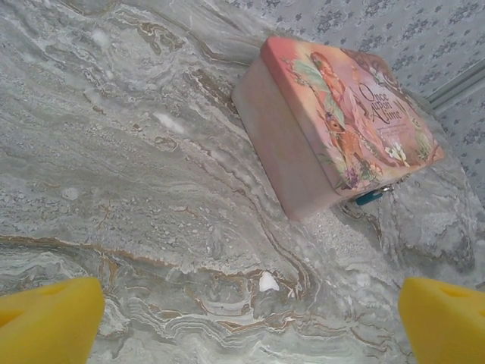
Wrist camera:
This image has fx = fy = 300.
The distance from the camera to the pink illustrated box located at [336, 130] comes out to 11.1 in.
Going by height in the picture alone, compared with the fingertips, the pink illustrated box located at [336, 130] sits higher.
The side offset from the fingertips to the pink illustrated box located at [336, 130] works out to 3.2 in right.
